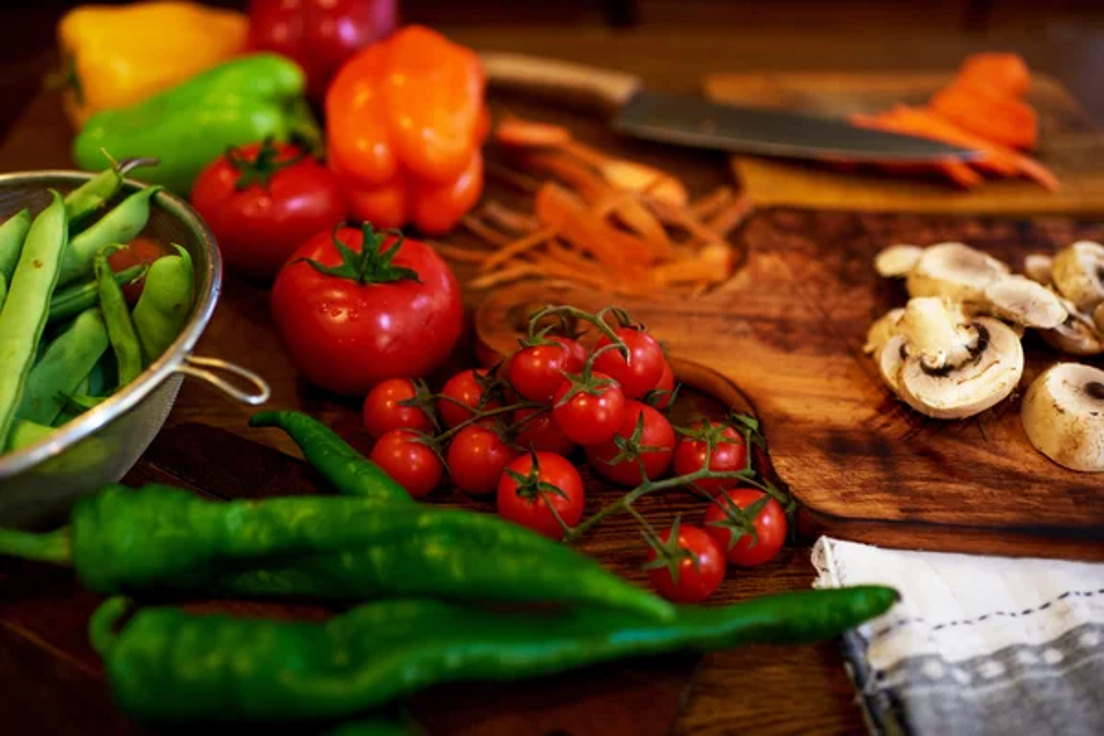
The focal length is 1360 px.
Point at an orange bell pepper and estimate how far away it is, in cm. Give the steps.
Location: (409, 131)
Opposite edges: (409, 26), (409, 221)
Apparent size = 221 - 26 = 195 px
True size ≈ 8.9 cm
Depth = focal length · true size / apparent size = 1360 · 8.9 / 195 = 62.1 cm
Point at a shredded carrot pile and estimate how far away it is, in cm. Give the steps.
Location: (597, 221)
Opposite edges: (475, 210), (733, 251)
Apparent size = √((733 - 475)² + (251 - 210)²) = 261 px
True size ≈ 12.1 cm
Depth = focal length · true size / apparent size = 1360 · 12.1 / 261 = 63.0 cm
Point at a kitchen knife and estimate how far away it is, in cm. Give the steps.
Location: (709, 116)
Opposite edges: (484, 69), (974, 157)
Apparent size = √((974 - 484)² + (157 - 69)²) = 498 px
True size ≈ 25.2 cm
Depth = focal length · true size / apparent size = 1360 · 25.2 / 498 = 68.8 cm
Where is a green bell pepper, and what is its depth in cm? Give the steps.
Location: (203, 120)
Opposite edges: (74, 157), (302, 91)
Apparent size = √((302 - 74)² + (157 - 91)²) = 237 px
True size ≈ 11.1 cm
Depth = focal length · true size / apparent size = 1360 · 11.1 / 237 = 63.7 cm
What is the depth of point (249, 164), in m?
0.584
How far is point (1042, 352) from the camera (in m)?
0.555
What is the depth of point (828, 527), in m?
0.492
